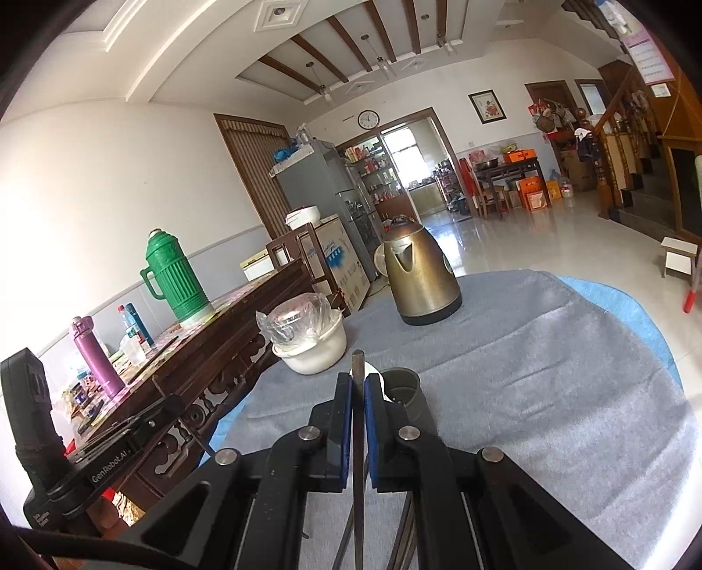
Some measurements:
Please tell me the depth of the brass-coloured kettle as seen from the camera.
547 mm.

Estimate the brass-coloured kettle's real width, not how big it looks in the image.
137 mm.

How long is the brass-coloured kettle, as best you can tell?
223 mm.

